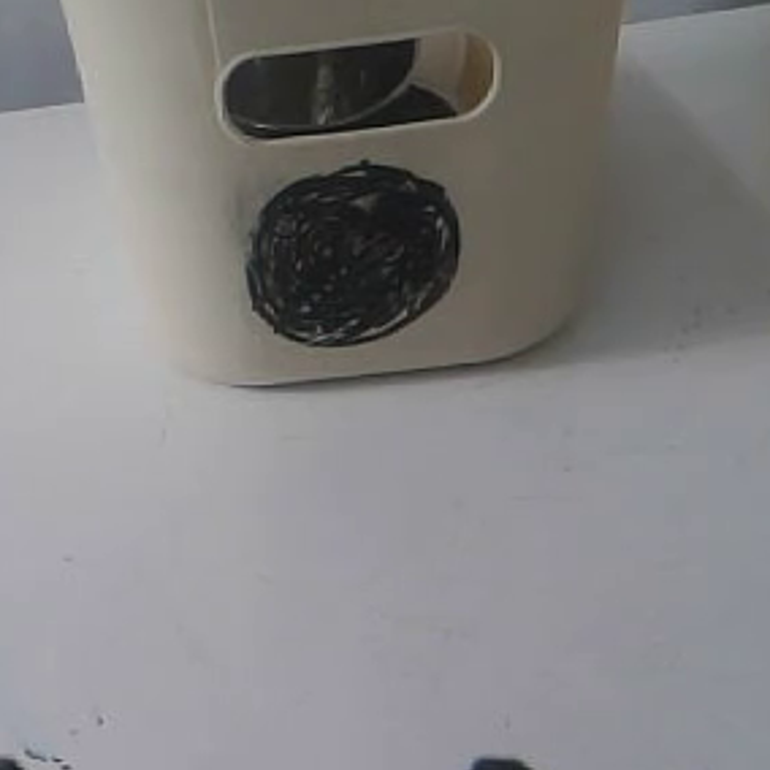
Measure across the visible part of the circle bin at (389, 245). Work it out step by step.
Physical size ~ 15.3 cm
Edges: (98, 146), (600, 146)
Size in pixels = 600 - 98 = 502 px
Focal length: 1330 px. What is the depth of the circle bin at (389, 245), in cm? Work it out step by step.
Depth = focal length * physical size / size in pixels = 1330 * 15.3 / 502 = 40.5 cm
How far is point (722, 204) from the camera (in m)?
0.526
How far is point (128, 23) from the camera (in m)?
0.366
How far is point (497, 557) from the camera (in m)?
0.373
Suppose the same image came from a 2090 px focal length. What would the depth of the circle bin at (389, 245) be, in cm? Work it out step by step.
Depth = focal length * physical size / size in pixels = 2090 * 15.3 / 502 = 63.7 cm
